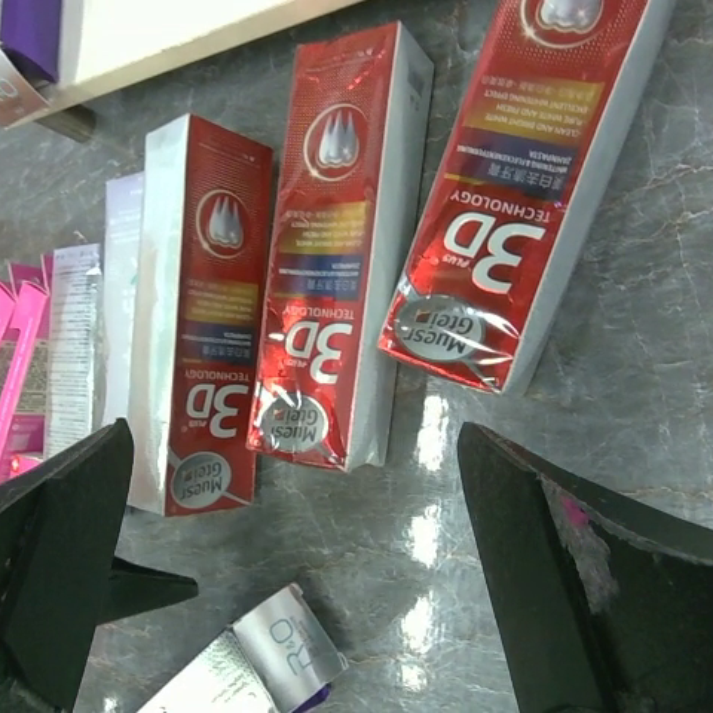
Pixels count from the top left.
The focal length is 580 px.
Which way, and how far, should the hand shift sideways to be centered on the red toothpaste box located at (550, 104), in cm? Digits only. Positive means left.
-9.5
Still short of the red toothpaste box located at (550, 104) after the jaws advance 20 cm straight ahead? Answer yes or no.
No
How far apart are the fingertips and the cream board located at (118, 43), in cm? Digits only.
26.5
